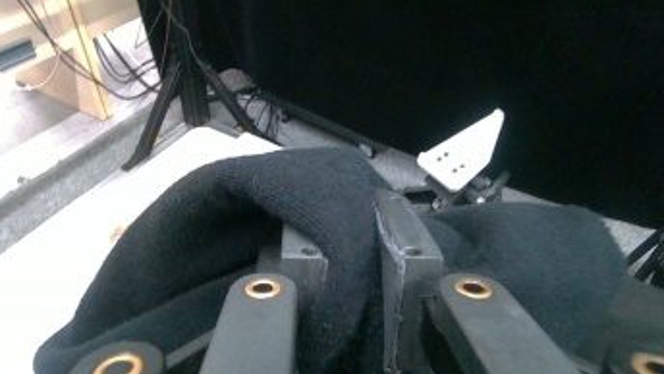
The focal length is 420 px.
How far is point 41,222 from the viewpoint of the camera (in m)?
1.25

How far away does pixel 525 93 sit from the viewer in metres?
1.23

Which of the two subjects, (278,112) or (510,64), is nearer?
(510,64)

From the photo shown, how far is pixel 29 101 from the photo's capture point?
171.4 cm

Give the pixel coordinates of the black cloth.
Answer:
[259,207]

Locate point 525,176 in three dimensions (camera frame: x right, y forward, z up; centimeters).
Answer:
(61.5, 138.3, 3.3)

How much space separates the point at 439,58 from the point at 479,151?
102.3 cm

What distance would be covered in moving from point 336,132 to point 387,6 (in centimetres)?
52.3

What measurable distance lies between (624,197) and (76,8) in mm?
1836

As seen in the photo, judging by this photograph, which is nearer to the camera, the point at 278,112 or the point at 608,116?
the point at 608,116

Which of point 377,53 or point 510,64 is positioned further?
point 377,53

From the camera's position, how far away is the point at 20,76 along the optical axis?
1755 millimetres

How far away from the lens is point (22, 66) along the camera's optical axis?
4.229 ft

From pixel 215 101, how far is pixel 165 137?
27.6 centimetres

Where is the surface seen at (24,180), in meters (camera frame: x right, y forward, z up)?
(-1.074, 1.369, 0.024)

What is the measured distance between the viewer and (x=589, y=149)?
123.5cm

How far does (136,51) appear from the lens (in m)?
1.82

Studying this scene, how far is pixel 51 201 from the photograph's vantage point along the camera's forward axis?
132.1 centimetres
